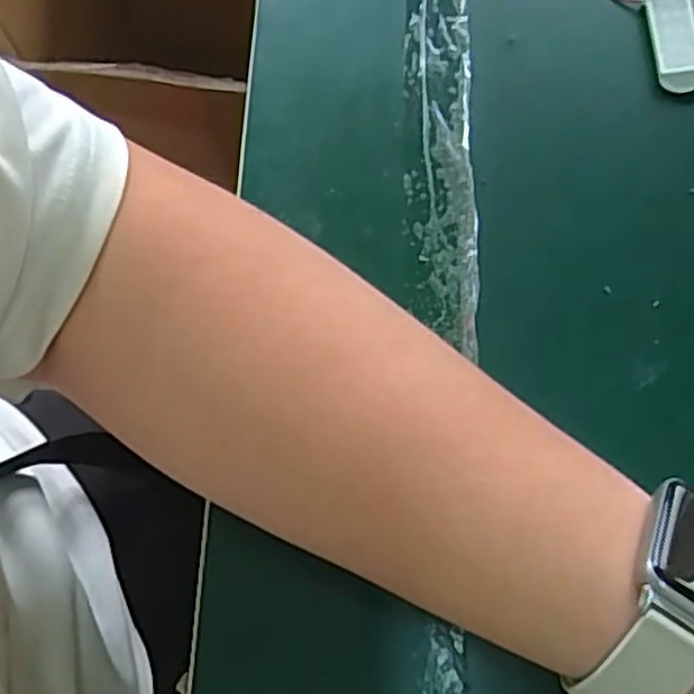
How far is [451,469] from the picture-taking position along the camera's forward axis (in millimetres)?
214

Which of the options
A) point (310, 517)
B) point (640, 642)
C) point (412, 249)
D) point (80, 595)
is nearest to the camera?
point (640, 642)

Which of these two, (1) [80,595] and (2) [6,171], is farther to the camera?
(1) [80,595]

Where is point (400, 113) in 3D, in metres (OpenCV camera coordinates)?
(0.025, -0.107, 0.344)

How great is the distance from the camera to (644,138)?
341 mm

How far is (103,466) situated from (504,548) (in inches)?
10.10

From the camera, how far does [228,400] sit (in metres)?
0.230

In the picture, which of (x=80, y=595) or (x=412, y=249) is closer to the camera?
(x=412, y=249)

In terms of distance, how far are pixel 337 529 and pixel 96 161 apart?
5.44 inches

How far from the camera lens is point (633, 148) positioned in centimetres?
33.8

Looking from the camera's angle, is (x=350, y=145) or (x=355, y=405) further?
(x=350, y=145)

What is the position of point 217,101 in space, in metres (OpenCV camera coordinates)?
(-0.098, -0.186, 0.570)

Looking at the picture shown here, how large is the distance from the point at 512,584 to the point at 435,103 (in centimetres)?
22.6

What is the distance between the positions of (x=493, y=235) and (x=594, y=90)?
96mm

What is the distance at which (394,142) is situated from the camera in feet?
1.109

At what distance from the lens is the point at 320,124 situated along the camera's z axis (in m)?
0.348

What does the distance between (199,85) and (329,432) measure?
42.3 cm

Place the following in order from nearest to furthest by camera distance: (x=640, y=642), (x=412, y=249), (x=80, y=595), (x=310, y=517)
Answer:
(x=640, y=642), (x=310, y=517), (x=412, y=249), (x=80, y=595)

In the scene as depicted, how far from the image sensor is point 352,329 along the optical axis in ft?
0.769

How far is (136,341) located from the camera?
24.4 centimetres

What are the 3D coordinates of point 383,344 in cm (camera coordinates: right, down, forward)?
(1.1, -0.1, 23.5)

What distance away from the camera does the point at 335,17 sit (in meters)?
0.363

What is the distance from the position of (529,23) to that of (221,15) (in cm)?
58.2
